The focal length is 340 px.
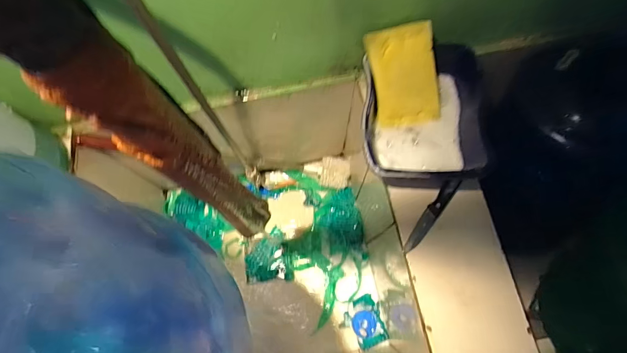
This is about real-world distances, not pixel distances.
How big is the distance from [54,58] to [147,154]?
81 millimetres

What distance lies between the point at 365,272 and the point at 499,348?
393mm

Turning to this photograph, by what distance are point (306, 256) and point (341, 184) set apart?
7.88 inches

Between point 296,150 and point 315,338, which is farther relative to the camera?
point 296,150

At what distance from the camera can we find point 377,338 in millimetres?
793

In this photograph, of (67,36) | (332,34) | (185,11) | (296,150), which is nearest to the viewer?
(67,36)

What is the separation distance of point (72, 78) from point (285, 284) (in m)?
0.792

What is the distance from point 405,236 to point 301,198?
0.432 meters

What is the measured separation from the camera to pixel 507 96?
633 mm

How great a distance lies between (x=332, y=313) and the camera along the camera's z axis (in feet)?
2.700

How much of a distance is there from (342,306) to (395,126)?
1.610 ft

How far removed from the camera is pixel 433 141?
0.519 meters

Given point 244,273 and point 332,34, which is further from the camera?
point 244,273

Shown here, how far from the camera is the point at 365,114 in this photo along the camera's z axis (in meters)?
0.479

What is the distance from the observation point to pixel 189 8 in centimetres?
41.5

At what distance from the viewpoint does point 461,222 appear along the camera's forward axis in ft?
1.688

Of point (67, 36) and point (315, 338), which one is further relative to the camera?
point (315, 338)

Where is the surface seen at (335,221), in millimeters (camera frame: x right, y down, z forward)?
(54, 112, 862)

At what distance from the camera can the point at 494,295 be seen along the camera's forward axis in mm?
486

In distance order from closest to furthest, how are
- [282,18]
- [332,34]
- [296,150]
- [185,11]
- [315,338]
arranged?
[185,11] → [282,18] → [332,34] → [315,338] → [296,150]

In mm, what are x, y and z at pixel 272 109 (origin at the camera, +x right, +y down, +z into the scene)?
(-116, -189, 961)

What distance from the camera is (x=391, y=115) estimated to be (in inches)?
20.70

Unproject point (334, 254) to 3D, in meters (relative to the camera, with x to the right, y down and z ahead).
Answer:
(0.051, 0.195, 0.861)
